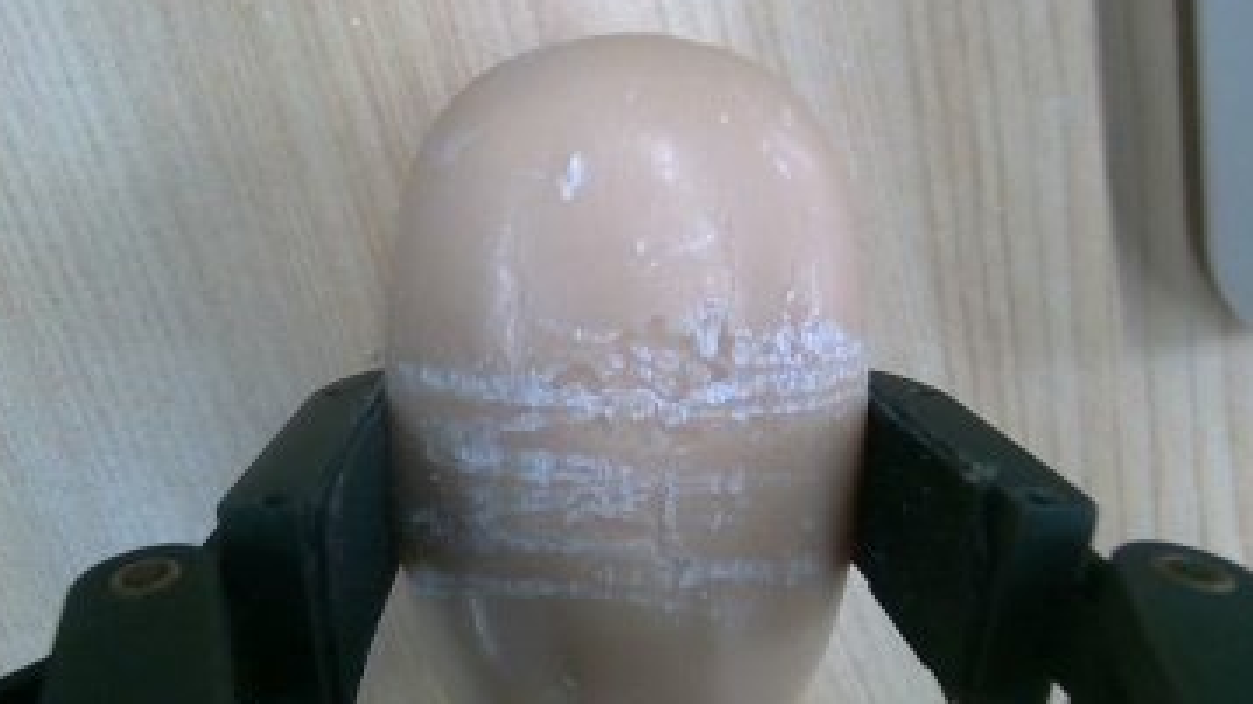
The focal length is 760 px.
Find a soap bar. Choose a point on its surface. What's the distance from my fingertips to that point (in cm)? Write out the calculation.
Where the fingertips would meet: at (639, 446), depth ~ 11.2 cm
Soap bar: at (628, 362), depth ~ 7.2 cm
Forward = object depth - fingertip depth = 7.2 - 11.2 = -4.0 cm
Right of the fingertips ~ -0.4 cm
Down from the fingertips ~ -1.0 cm
Distance = sqrt(forward**2 + right**2 + down**2) = sqrt((-4.0)**2 + (-0.4)**2 + (-1.0)**2) = 4.1 cm
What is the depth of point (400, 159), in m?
0.118
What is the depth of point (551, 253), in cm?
7.2
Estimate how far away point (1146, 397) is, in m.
0.141
